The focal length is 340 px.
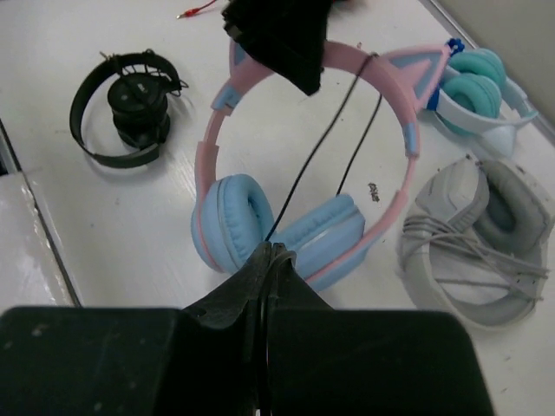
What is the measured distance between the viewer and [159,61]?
17.32 inches

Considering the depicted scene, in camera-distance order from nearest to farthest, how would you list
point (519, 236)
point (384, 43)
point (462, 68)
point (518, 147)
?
1. point (519, 236)
2. point (462, 68)
3. point (518, 147)
4. point (384, 43)

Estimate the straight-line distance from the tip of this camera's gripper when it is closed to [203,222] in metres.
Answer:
0.13

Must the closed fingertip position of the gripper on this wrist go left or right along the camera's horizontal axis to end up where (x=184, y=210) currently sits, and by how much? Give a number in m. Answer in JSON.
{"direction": "left", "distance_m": 0.122}

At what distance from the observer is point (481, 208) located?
38.1cm

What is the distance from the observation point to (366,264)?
435mm

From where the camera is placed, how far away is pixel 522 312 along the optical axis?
39.3cm

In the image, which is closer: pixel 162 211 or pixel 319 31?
pixel 319 31

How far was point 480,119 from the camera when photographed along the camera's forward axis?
466mm

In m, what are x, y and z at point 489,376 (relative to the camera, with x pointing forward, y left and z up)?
(0.404, -0.246, -0.206)

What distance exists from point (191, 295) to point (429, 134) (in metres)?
0.41

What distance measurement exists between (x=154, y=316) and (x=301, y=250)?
8.47 inches

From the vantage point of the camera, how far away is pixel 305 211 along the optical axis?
451 millimetres

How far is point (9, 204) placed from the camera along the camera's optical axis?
404 mm

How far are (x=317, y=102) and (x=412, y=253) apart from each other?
26.1 centimetres

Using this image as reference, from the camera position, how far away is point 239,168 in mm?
461

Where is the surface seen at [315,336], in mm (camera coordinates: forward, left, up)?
(32, -3, -12)

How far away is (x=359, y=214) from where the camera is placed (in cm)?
25.9

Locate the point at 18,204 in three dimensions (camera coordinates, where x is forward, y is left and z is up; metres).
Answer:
(0.406, 0.322, 0.002)

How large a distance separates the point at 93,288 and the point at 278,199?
0.24 meters

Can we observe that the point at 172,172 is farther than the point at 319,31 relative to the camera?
Yes

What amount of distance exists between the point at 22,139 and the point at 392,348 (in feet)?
1.81

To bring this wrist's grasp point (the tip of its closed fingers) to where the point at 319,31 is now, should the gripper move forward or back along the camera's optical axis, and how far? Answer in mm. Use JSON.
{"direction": "forward", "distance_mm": 89}

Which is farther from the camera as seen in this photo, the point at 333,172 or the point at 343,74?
the point at 343,74

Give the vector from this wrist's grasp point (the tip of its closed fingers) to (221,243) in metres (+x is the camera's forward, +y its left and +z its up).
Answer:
(0.102, 0.041, -0.009)

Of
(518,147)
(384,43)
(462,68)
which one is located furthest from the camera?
(384,43)

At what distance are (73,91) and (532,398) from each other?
712mm
